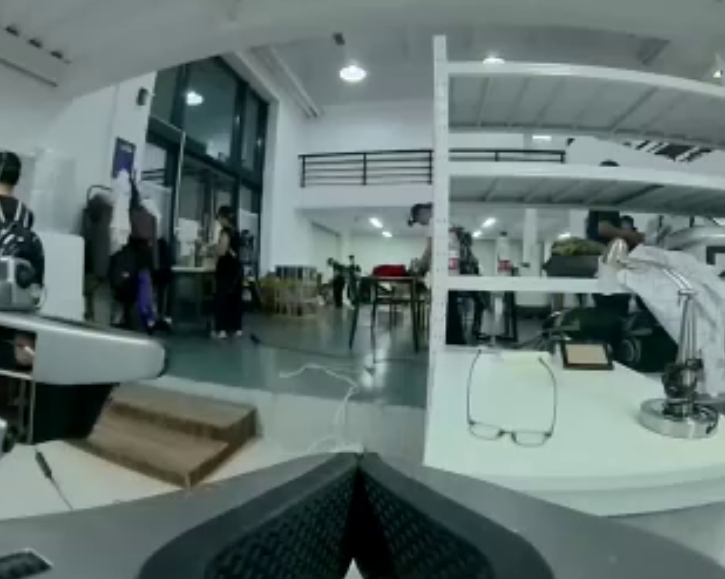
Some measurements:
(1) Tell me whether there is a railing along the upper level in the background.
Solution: Yes, a dark railing runs along the upper level.
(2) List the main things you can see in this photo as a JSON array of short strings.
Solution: ["eyeglasses", "metal desk lamp", "white shelf unit", "wooden steps", "people", "hanging clothes", "tall windows", "table", "white cable", "ceiling lights", "railing", "gripper jaws"]
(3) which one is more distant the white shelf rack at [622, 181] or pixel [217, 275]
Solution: Pixel [217, 275] is the more distant one.
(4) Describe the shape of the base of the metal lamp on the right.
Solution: The lamp's base is round, like a disc.
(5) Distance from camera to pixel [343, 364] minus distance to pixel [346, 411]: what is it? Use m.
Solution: That's about 0.80 meters.
